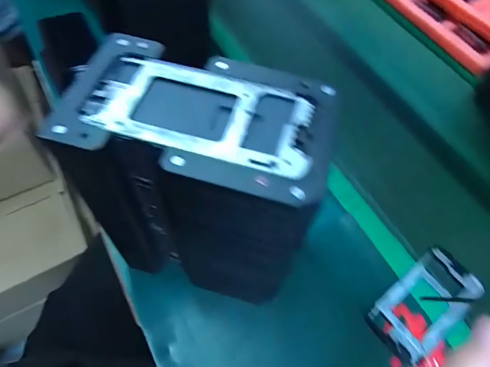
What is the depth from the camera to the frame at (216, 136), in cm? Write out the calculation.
Edge pixels: (69, 87), (329, 156)
Real size across the line of sight ≈ 18.8 cm
Size in the image = sqrt((329 - 69)^2 + (156 - 87)^2) = 269 px
Focal length ≈ 360 px
Depth = focal length * real size / size in the image = 360 * 18.8 / 269 = 25.2 cm
